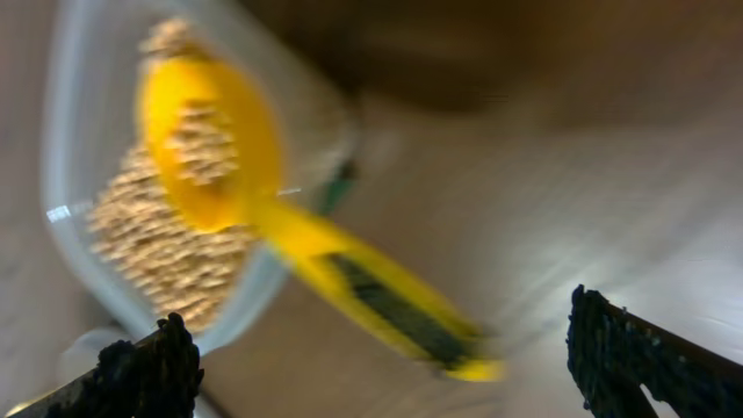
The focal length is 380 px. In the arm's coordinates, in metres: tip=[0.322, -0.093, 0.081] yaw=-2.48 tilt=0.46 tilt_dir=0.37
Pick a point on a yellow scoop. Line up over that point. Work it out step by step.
Yellow scoop: at (377, 294)
Spot straight below the gripper: (385, 320)
Gap right in the picture ≈ -0.003 m
Gap up in the picture ≈ 0.007 m
Picture right, in the arm's axes = (cos(yaw), sin(yaw)) = (cos(-2.48), sin(-2.48)) = (-0.789, -0.614)
Picture up, in the arm's axes = (-sin(yaw), cos(yaw)) = (0.614, -0.789)
Move = gap right × picture right + gap up × picture up = -0.003 × (-0.789, -0.614) + 0.007 × (0.614, -0.789) = (0.007, -0.004) m
New position = tip + move = (0.322, -0.093) + (0.007, -0.004) = (0.329, -0.097) m
Distance to move = √(0.007² + (-0.004)²) = 0.008 m
Lined up already (within 0.02 m)? 0.008 < 0.02, so yes
